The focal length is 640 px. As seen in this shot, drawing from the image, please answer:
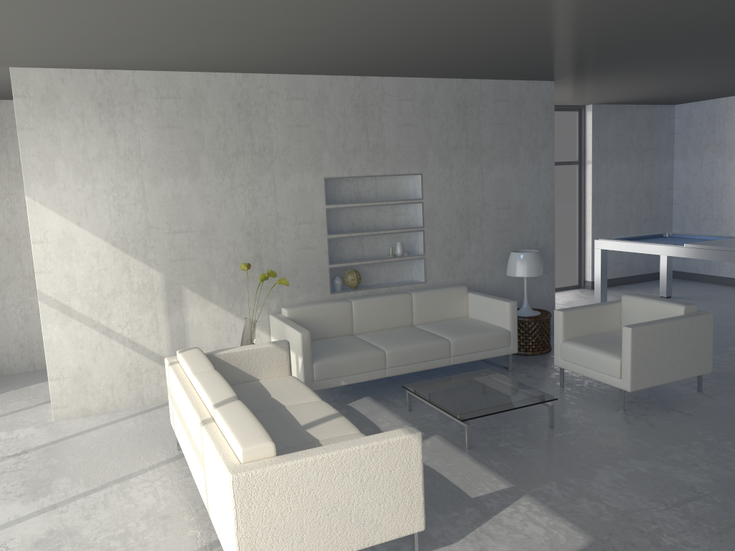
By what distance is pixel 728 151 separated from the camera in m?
8.42

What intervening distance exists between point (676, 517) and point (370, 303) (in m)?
2.90

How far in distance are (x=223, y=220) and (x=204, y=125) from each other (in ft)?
2.42

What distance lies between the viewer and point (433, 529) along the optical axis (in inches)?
117

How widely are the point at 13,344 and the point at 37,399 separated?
1.07 m

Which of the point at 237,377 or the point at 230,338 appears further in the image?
the point at 230,338

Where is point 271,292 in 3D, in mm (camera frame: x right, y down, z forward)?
(-786, 138, 5220)

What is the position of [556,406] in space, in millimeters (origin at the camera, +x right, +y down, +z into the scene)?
(1327, 919, 4467)

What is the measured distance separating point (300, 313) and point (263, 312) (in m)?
0.34

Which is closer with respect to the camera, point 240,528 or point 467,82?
point 240,528

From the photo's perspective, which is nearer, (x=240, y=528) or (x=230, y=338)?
(x=240, y=528)

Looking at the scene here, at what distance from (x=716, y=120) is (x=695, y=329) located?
5357mm

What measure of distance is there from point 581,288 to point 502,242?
3.36 m

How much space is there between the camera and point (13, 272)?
5877 millimetres

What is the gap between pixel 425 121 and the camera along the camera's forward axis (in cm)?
563

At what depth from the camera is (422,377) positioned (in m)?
5.28

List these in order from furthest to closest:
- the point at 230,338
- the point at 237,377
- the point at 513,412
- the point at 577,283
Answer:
the point at 577,283 → the point at 230,338 → the point at 513,412 → the point at 237,377

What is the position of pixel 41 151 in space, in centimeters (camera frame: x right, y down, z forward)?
(-226, -86, 442)

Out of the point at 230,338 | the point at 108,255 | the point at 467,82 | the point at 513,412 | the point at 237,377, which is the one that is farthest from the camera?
the point at 467,82

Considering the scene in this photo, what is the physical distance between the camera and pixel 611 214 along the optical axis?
8818 millimetres

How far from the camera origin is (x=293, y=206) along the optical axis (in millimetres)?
5216

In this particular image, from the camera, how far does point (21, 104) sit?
4.34 metres

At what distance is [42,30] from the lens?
11.1 feet
